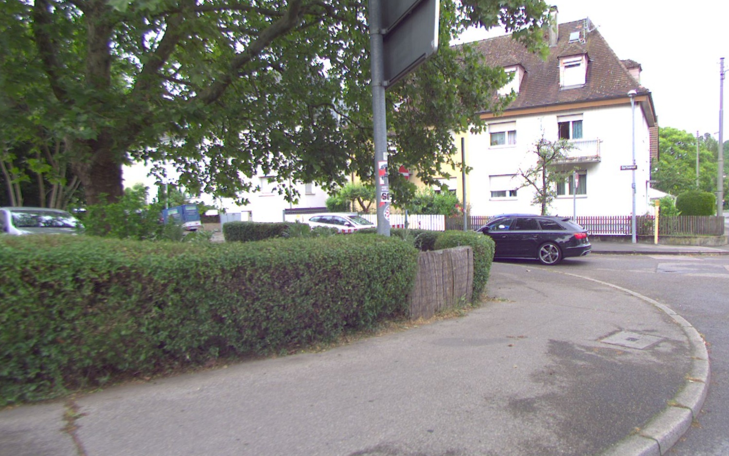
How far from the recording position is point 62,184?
1140 cm

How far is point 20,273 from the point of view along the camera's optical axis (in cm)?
334

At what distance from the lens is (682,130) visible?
6629cm

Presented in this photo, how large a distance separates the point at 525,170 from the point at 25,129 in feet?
76.2

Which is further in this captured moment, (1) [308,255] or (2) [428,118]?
(2) [428,118]

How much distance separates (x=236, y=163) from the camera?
11675 mm

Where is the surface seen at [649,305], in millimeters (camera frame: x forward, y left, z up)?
(7277, -4443, -1166)

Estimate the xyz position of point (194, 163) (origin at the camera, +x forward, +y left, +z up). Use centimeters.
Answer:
(1288, 441, 162)

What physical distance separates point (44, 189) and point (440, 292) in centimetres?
2091

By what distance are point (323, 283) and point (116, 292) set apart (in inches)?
69.3

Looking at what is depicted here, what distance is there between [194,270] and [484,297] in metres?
5.12

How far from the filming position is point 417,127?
9.56 m

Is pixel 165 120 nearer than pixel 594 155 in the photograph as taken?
Yes

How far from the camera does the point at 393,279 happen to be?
17.9ft

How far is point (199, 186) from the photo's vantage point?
487 inches

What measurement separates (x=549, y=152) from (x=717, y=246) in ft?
25.1

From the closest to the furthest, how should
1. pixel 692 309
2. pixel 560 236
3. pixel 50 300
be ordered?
pixel 50 300 → pixel 692 309 → pixel 560 236

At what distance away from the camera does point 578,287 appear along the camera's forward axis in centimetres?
881

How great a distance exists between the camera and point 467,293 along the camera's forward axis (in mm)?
6925

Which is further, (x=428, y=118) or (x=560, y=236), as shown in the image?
(x=560, y=236)

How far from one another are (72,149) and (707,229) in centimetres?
2179

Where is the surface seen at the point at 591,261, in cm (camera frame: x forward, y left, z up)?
(1443, -697, -99)

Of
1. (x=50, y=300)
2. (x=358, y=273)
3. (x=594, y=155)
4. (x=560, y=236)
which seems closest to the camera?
(x=50, y=300)
